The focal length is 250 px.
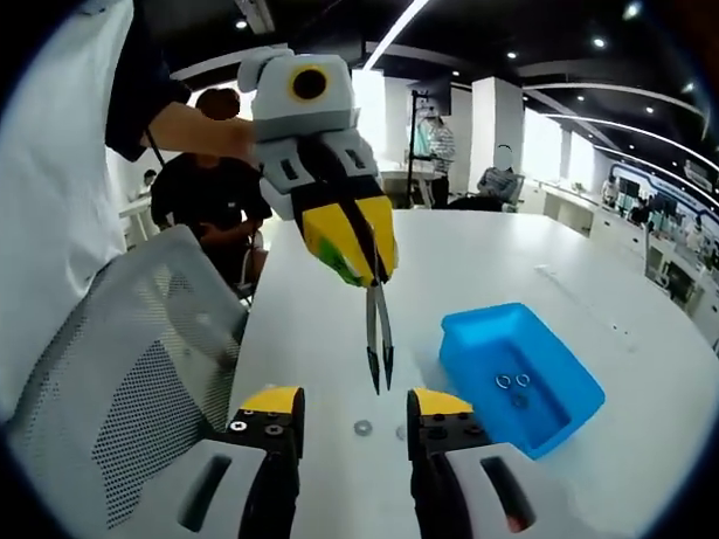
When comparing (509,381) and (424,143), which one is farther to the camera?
(424,143)

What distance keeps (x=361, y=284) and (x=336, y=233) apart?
28 mm

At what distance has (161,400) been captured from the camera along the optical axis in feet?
0.486

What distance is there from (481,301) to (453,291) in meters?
0.048

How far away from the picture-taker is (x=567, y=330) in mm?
271

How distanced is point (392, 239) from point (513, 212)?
2.381m

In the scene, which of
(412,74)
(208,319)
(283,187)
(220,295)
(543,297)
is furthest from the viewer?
(412,74)

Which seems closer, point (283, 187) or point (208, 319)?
point (283, 187)

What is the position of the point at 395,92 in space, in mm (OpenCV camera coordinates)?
(632, -3094, 3493)

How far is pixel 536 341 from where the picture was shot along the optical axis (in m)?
0.222

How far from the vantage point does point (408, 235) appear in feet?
1.954

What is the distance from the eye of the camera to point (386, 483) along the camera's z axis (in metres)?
0.134

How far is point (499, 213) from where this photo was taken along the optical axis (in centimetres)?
87.0

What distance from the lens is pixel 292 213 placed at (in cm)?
14.0

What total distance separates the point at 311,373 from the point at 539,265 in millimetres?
528

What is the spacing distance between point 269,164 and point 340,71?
0.084 m

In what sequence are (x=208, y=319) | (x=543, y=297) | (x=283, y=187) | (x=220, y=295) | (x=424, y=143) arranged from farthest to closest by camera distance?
(x=424, y=143), (x=543, y=297), (x=220, y=295), (x=208, y=319), (x=283, y=187)

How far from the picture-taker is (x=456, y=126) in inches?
146.47

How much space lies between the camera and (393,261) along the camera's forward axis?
4.74 inches

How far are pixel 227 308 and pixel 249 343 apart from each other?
0.064m

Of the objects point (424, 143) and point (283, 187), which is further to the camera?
point (424, 143)

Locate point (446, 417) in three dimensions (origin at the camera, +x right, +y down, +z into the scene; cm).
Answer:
(3.3, 5.6, 7.7)

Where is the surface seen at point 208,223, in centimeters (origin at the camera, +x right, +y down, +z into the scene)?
(-64.7, -20.2, 91.2)
